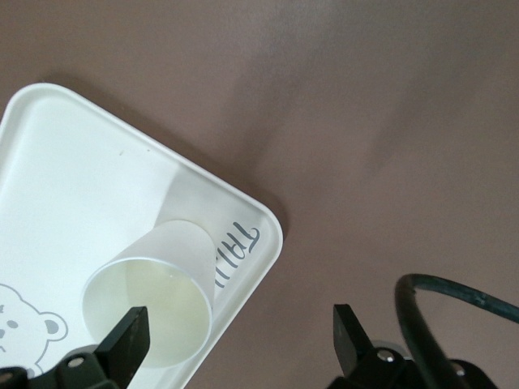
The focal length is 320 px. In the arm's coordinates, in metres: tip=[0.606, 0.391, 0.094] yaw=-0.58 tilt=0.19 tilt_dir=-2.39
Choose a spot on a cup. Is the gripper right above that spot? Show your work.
Cup: pixel (177, 267)
Going straight down, the gripper lands at: (251, 236)
Offset right in the picture ≈ -0.036 m
Offset up in the picture ≈ 0.018 m (measured in the arm's xy plane; from this camera angle, the point appears below the landing spot)
Picture right, in the arm's axes = (cos(yaw), sin(yaw)) = (cos(-0.58), sin(-0.58)) = (0.836, -0.548)
Picture up, in the arm's axes = (-sin(yaw), cos(yaw)) = (0.548, 0.836)
Move = offset right × picture right + offset up × picture up = -0.036 × (0.836, -0.548) + 0.018 × (0.548, 0.836) = (-0.020, 0.035) m
Goal = tip + move = (0.606, 0.391) + (-0.020, 0.035) = (0.586, 0.426) m
Distance to move = √((-0.020)² + 0.035²) = 0.040 m
Lined up (within 0.02 m)? 0.040 ≥ 0.02, so no
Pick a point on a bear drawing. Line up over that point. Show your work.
Bear drawing: pixel (27, 328)
Going straight down, the gripper lands at: (251, 236)
Offset right in the picture ≈ -0.207 m
Offset up in the picture ≈ -0.091 m
Picture right, in the arm's axes = (cos(yaw), sin(yaw)) = (cos(-0.58), sin(-0.58)) = (0.836, -0.548)
Picture up, in the arm's axes = (-sin(yaw), cos(yaw)) = (0.548, 0.836)
Move = offset right × picture right + offset up × picture up = -0.207 × (0.836, -0.548) + (-0.091) × (0.548, 0.836) = (-0.223, 0.037) m
Goal = tip + move = (0.606, 0.391) + (-0.223, 0.037) = (0.383, 0.428) m
Distance to move = √((-0.223)² + 0.037²) = 0.226 m
Lined up before moving (within 0.02 m)? 0.226 ≥ 0.02, so no
